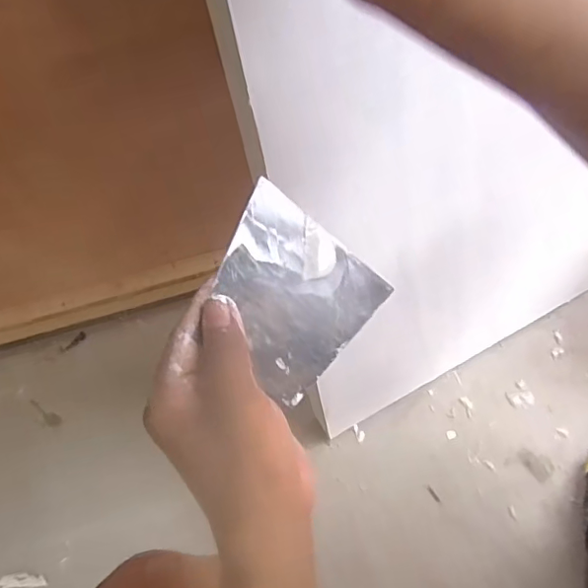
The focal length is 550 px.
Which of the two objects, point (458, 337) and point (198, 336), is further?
point (458, 337)

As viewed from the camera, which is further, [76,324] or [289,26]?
[76,324]

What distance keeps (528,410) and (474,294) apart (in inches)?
8.47

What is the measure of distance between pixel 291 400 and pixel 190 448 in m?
0.07

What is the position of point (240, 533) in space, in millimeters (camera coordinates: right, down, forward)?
(-25, 110, 254)

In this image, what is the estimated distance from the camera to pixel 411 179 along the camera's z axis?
53.8cm

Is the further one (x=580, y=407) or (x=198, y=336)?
(x=580, y=407)

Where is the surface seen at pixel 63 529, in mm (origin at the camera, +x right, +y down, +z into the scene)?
(-334, 341, 798)

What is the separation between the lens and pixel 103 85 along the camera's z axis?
63.2 cm

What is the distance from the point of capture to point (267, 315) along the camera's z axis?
31.8 centimetres

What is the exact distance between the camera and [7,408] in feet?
2.92

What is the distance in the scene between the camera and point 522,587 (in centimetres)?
73.7

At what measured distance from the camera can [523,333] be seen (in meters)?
0.92

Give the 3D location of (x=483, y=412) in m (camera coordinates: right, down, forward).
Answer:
(0.296, 0.185, 0.857)

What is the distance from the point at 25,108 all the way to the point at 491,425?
2.507ft

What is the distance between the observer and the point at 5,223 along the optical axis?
0.77 metres

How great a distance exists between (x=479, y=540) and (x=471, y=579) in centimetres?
5.2

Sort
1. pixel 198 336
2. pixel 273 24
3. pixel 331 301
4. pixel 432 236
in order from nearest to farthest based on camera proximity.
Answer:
1. pixel 198 336
2. pixel 331 301
3. pixel 273 24
4. pixel 432 236

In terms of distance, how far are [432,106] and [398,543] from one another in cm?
60.1

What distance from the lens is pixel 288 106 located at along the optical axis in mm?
424

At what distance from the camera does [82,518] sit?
81.1cm

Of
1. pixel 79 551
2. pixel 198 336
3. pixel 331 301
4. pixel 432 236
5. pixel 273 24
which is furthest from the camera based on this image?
pixel 79 551

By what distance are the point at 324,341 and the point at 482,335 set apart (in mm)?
608
